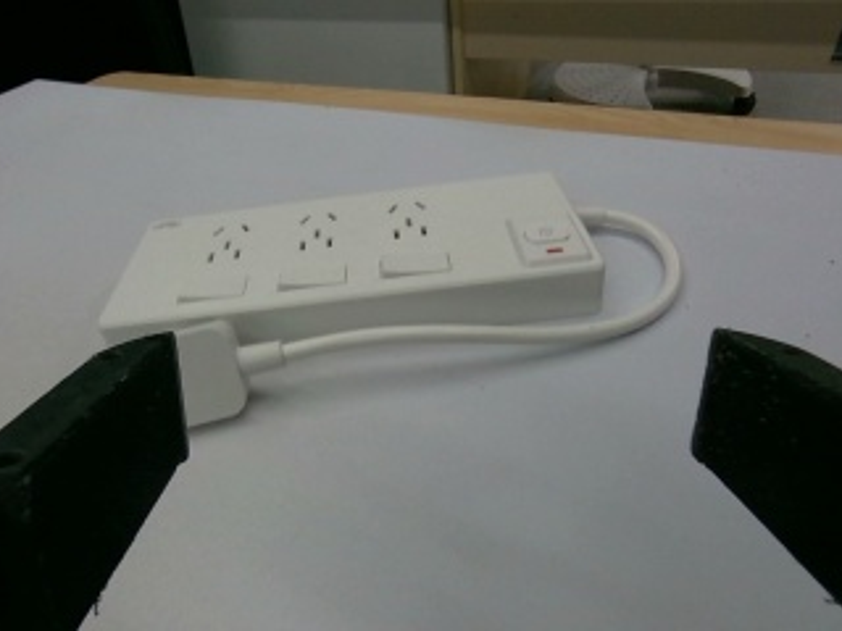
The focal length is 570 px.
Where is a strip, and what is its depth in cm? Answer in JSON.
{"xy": [359, 258], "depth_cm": 25.2}
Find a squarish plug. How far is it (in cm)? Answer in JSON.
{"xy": [214, 377], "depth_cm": 21.1}
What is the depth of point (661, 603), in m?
0.154
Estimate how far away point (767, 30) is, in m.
1.154
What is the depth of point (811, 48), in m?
1.134
